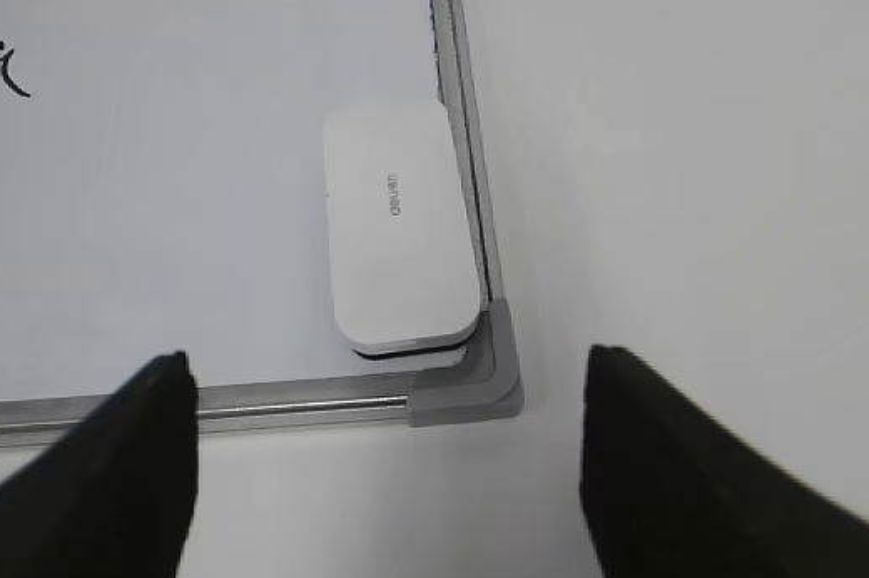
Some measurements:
check: width of the eraser < 3 cm?
No.
Could you estimate how far the eraser is from the camera? (in centimeters)
Roughly 35.0 cm.
